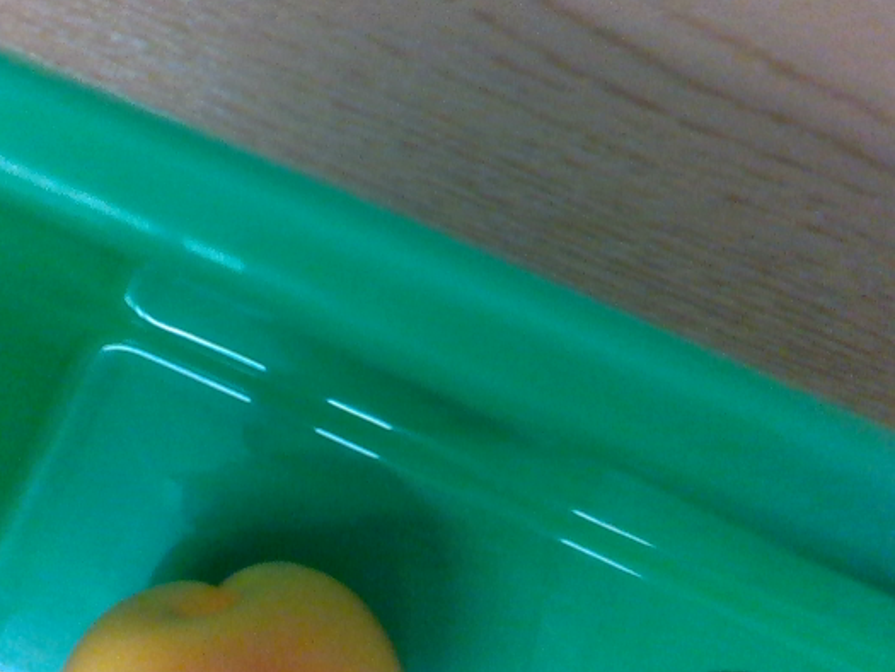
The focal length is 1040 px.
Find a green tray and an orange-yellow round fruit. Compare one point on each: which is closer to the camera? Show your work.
Green tray: at (120, 357), depth ≈ 21.8 cm
Orange-yellow round fruit: at (271, 647), depth ≈ 17.1 cm
Comparison: 17.1 < 21.8
Answer: orange-yellow round fruit
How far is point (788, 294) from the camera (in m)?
0.218
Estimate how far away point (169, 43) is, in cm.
22.2
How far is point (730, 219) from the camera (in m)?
0.218
